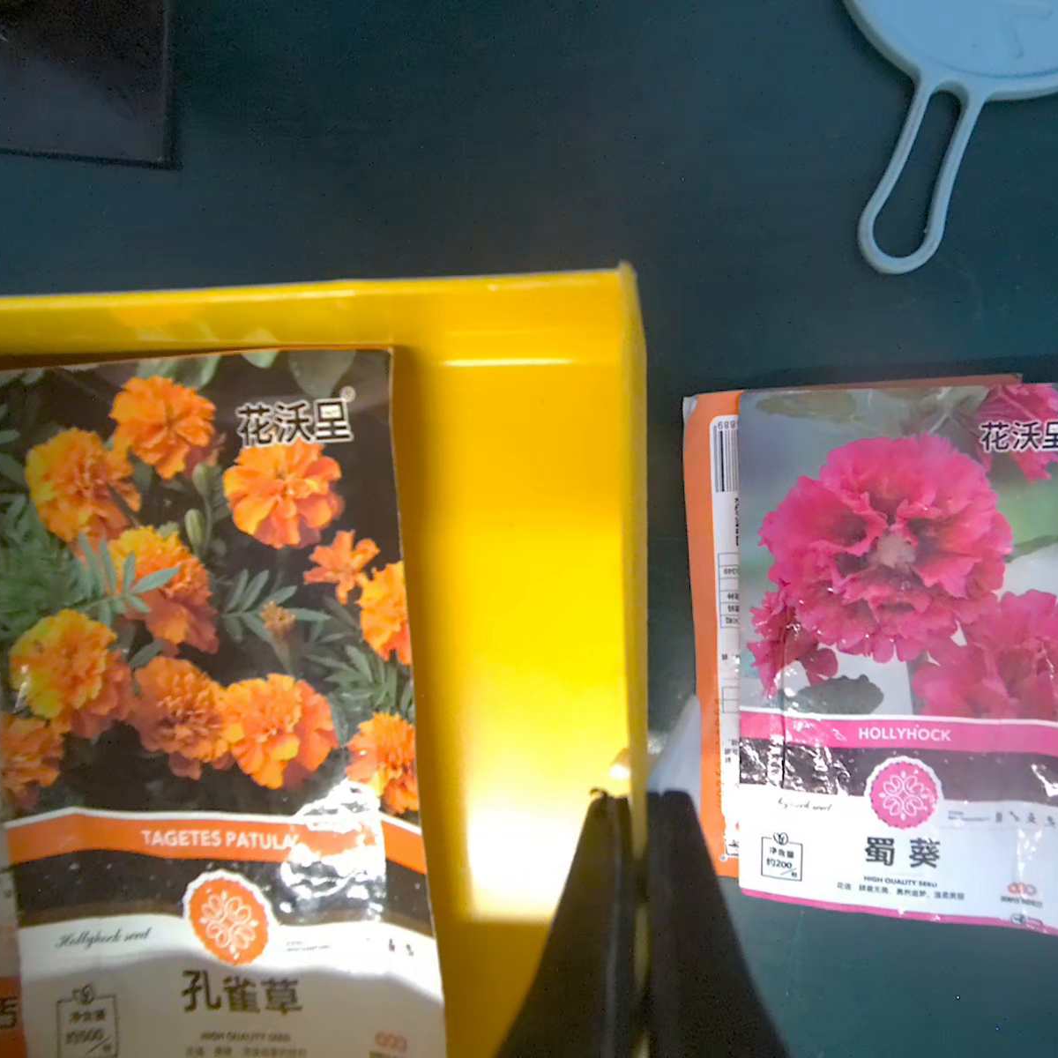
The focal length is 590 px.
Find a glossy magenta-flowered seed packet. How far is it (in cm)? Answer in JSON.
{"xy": [917, 501], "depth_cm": 19.3}
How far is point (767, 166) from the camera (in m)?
0.200
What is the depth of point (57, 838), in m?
0.147
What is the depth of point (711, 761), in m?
0.224
